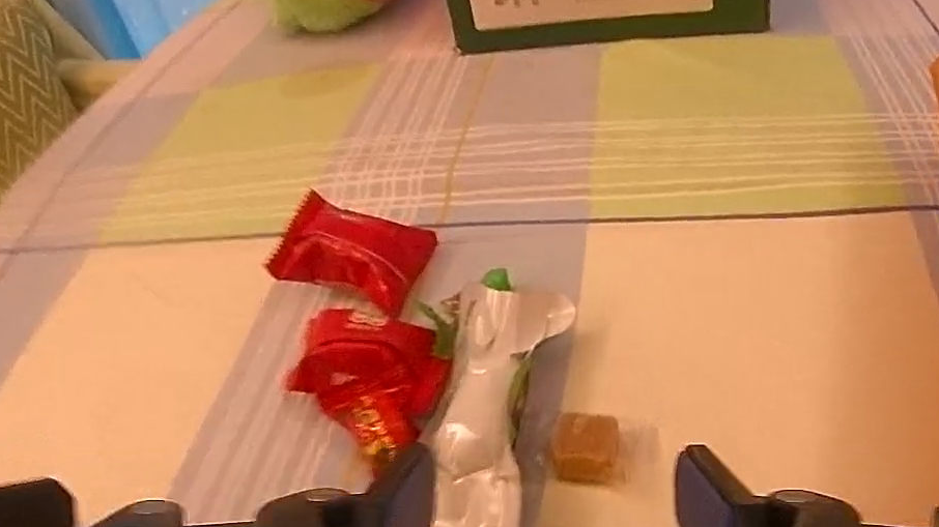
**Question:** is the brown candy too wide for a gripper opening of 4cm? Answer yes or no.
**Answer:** no

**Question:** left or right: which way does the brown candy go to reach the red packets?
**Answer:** left

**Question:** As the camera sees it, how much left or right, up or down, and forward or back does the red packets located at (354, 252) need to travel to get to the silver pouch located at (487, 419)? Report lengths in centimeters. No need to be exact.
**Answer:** 6 right / 6 down / 6 back

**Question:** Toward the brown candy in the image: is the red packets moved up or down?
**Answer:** down

